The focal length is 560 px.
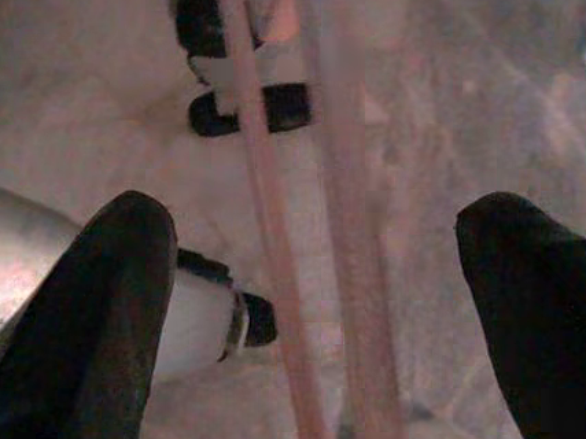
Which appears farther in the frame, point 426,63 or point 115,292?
point 426,63

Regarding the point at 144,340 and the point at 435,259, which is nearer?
the point at 144,340

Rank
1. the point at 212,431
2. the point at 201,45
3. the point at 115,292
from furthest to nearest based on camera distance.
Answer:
the point at 212,431 > the point at 201,45 > the point at 115,292

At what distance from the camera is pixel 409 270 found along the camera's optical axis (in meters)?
0.73

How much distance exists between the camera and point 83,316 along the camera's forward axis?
6.6cm

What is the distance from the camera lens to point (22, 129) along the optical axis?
836mm

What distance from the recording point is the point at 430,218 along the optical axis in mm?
738

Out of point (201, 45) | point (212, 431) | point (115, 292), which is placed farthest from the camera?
point (212, 431)

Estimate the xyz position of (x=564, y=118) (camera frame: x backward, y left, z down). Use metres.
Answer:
(-0.754, -0.369, -0.138)

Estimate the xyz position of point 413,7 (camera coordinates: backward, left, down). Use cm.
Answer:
(-79.4, -17.6, -30.9)

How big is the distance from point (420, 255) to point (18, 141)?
0.62 meters

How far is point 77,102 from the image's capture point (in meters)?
0.83

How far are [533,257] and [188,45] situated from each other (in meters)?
0.41

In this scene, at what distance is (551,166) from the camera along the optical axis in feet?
2.44

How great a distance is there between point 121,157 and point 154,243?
0.75m

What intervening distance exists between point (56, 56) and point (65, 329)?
90.2 cm

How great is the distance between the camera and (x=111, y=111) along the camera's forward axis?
2.693ft

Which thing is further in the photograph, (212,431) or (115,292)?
(212,431)

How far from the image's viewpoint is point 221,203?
2.501 feet

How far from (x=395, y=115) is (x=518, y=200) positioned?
69.3 centimetres

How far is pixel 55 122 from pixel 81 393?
0.86 metres

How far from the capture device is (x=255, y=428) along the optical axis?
27.97 inches

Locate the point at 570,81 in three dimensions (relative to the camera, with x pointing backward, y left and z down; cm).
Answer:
(-76.3, -38.3, -19.1)
